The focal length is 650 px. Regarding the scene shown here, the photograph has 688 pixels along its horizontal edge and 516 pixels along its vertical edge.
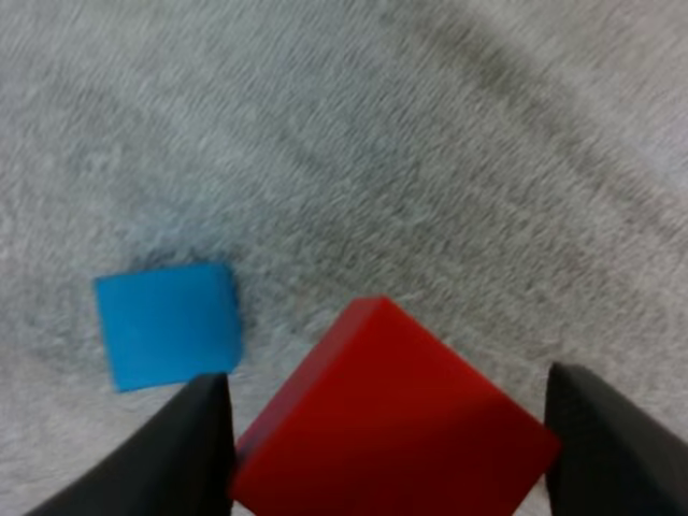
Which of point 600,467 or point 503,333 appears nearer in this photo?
point 600,467

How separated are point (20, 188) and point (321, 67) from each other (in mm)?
125

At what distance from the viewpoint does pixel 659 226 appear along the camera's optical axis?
0.266 metres

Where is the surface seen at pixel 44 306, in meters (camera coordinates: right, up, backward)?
(-0.119, -0.015, -0.256)

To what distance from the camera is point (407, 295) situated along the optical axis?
26.2cm

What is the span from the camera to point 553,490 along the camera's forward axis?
0.372 feet

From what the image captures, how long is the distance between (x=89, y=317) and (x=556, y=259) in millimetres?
186

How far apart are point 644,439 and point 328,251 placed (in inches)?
7.13

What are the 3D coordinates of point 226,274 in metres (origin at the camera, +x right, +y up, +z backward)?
(-0.046, -0.002, -0.239)

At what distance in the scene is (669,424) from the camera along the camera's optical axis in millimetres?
271

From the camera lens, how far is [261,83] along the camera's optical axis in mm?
255

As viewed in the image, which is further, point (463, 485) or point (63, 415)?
point (63, 415)

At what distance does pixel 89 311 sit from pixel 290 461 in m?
0.182

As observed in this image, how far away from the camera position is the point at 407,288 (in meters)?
0.262

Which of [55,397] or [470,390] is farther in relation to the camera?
[55,397]

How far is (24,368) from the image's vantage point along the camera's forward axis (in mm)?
257

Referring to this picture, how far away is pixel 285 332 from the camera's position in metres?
0.261
